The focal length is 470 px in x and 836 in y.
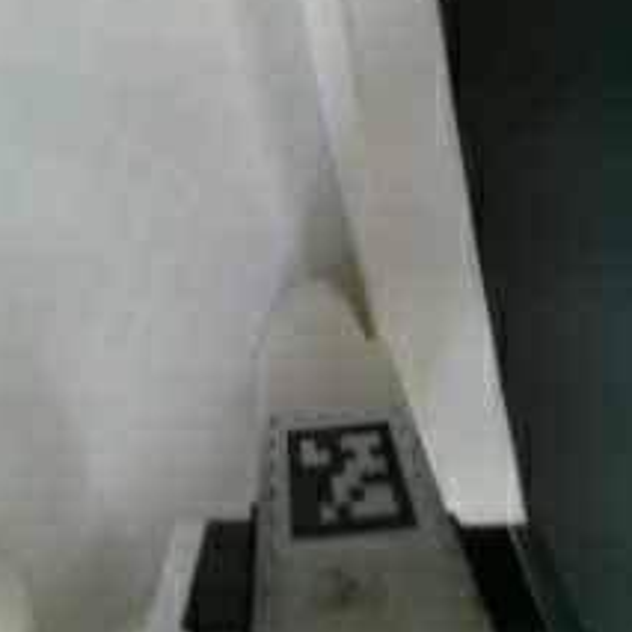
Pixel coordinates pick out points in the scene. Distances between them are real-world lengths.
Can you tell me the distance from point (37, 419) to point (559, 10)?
17.0 cm

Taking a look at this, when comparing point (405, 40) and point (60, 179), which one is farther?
point (60, 179)

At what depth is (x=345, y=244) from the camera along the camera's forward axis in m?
0.142

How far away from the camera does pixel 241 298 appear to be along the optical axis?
0.467ft

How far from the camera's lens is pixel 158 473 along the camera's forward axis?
0.149 metres

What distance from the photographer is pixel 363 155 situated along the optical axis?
0.373ft

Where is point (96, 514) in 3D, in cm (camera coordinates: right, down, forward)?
(-6.9, 3.5, 14.9)

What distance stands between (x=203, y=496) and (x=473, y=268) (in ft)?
0.301

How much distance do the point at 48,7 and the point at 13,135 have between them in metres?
0.022

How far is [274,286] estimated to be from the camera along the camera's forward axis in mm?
143

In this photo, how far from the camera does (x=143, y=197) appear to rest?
135mm

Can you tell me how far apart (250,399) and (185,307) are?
0.026 m

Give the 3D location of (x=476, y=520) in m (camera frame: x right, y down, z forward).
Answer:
(0.046, 0.033, 0.134)

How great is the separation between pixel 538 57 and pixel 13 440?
0.171 meters

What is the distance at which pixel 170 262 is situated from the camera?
0.455 feet

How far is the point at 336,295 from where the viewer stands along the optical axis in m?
0.140

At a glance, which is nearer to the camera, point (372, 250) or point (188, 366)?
point (372, 250)

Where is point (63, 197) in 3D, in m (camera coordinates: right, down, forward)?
(-0.071, -0.019, 0.133)

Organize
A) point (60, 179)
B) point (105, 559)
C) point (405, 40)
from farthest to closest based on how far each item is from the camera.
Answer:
point (105, 559) → point (60, 179) → point (405, 40)

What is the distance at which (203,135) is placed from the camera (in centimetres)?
13.3

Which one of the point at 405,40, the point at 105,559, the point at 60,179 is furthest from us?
the point at 105,559

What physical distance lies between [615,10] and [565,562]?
10.7cm
